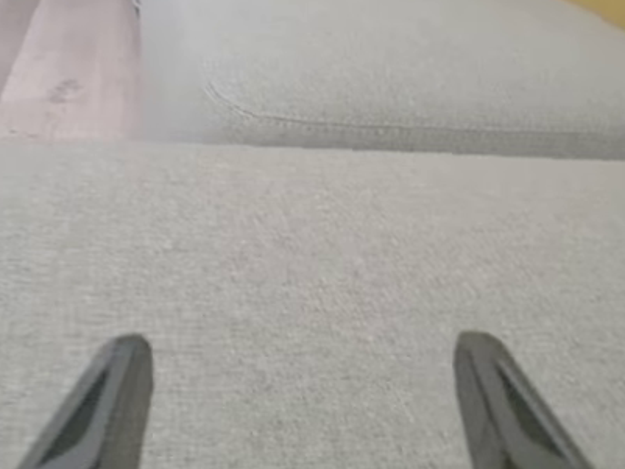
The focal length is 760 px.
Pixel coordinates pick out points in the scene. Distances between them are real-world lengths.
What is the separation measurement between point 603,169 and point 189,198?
0.244 m

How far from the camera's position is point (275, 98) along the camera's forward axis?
576mm

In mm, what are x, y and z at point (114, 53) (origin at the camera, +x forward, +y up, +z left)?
(1749, 406, 446)

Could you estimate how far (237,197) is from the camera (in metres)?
0.327

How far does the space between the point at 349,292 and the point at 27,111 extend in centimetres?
125.9

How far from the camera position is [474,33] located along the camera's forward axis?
0.716 meters

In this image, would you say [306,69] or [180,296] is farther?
[306,69]

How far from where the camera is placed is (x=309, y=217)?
0.314m

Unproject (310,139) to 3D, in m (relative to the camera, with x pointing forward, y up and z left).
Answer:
(0.560, 0.068, 0.001)

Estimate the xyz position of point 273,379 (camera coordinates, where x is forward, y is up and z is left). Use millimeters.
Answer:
(218, -42, 11)

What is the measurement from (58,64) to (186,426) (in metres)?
1.564

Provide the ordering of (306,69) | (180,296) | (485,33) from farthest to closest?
(485,33), (306,69), (180,296)

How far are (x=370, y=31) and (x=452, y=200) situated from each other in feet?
1.206

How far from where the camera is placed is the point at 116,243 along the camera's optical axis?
27.7 cm

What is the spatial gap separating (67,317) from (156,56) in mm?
676

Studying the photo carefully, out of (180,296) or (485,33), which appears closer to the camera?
(180,296)

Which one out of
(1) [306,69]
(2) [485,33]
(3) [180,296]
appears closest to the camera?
(3) [180,296]

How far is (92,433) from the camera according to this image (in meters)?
0.081

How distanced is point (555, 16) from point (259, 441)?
31.07 inches

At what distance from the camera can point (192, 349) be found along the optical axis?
8.87 inches

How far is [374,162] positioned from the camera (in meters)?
0.399

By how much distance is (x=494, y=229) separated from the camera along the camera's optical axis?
0.320 m
